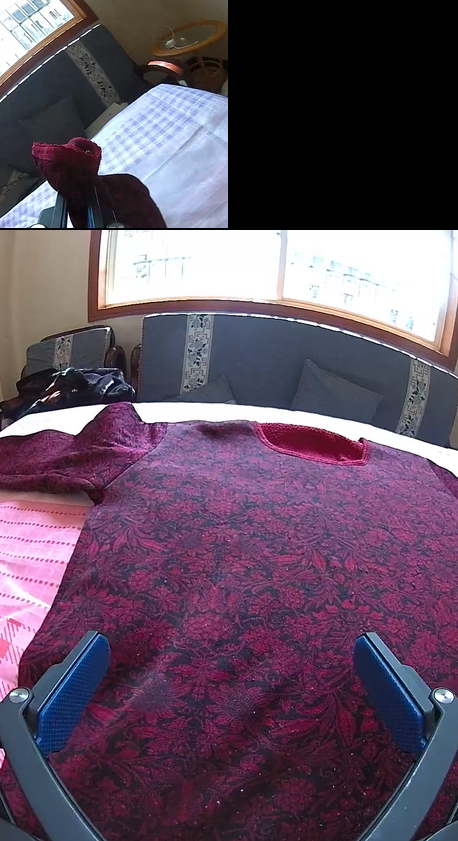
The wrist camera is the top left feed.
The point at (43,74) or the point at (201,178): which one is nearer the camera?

point at (201,178)

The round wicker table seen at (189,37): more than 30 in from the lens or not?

Yes

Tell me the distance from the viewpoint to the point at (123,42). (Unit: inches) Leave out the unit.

52.2

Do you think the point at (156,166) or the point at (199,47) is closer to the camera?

point at (156,166)

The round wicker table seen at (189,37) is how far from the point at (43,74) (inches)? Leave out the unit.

35.6

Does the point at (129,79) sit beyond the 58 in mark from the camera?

No

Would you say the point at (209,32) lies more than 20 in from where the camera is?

Yes

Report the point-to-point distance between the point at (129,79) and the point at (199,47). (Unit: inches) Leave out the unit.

20.6

